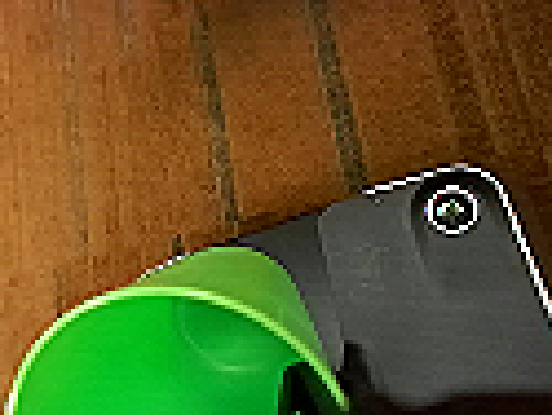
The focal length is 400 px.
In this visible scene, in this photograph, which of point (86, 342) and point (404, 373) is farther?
point (404, 373)

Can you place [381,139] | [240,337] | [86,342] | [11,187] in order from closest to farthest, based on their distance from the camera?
[86,342], [240,337], [381,139], [11,187]

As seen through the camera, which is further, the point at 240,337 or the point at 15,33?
the point at 15,33

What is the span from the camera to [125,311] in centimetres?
15.9

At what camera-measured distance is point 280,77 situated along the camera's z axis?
3.012 feet

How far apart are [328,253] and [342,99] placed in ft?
1.383

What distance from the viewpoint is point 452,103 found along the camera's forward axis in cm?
73.2

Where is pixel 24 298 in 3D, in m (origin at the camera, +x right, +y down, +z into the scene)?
(-0.955, 0.345, 1.462)

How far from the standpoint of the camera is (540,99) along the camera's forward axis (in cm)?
66.6

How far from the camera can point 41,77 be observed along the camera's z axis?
4.862ft

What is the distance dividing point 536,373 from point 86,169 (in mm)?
1284

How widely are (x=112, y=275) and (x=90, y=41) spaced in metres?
0.801

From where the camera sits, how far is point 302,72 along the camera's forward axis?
2.921ft

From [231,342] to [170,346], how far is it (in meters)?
0.029

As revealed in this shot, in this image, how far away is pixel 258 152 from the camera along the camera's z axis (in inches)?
36.85

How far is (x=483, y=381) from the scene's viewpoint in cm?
43.4

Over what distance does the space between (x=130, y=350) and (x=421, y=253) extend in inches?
15.11

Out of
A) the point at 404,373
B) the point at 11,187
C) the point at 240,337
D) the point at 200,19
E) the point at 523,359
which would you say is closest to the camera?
the point at 240,337

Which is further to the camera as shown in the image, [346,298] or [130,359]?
[346,298]

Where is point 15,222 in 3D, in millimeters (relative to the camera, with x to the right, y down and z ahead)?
(-1036, 62, 1531)

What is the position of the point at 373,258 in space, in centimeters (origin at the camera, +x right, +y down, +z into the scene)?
(12.0, 6.3, 50.3)

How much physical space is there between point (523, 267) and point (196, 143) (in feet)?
2.637

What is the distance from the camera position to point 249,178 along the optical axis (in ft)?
3.102
